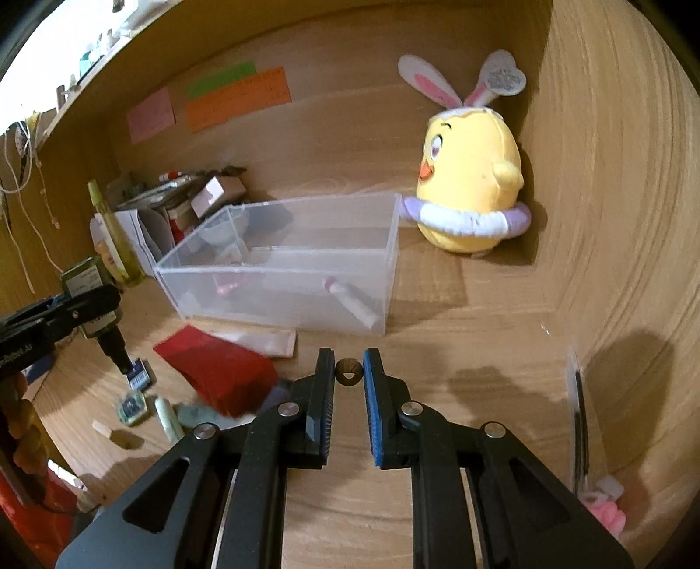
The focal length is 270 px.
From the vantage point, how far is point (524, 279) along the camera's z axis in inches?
10.26

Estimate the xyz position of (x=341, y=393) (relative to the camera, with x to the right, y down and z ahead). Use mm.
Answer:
(-3, 78, 197)

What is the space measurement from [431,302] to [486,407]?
12.2 cm

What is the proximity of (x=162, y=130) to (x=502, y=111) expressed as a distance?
0.602 meters

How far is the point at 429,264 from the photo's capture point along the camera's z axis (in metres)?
0.310

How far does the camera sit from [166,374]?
0.750 ft

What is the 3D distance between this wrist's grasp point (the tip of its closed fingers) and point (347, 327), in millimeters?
111

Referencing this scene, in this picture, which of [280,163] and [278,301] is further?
[280,163]

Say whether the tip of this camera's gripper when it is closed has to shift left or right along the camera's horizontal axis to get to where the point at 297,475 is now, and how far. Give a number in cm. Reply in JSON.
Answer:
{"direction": "left", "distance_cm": 3.3}

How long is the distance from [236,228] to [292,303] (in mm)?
221

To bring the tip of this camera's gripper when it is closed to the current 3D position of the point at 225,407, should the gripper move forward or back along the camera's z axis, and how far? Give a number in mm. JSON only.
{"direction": "forward", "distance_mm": 33}

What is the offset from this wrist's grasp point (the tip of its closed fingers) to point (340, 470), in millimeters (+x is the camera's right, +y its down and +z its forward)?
(-4, 80, 19)

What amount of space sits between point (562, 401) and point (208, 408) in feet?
0.914

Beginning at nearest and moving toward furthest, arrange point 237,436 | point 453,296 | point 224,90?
point 237,436
point 453,296
point 224,90

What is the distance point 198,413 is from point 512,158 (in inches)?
14.54

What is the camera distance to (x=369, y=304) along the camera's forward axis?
0.214 metres

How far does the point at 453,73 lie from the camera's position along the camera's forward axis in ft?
0.870

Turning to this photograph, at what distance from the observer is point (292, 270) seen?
205 mm

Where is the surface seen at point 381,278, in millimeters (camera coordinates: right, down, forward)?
(26, -9, 191)

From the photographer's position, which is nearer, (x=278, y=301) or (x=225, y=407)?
(x=225, y=407)

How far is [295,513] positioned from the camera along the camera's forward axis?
4.93 inches

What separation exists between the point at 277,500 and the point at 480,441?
54 millimetres

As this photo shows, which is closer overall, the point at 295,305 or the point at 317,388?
the point at 317,388

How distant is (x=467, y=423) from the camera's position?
0.517 ft

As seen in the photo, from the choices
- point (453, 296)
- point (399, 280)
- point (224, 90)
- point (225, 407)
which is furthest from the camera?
point (224, 90)

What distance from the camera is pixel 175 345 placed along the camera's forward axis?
0.225m

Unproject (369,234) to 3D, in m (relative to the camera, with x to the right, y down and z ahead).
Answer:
(0.032, -0.072, 0.344)
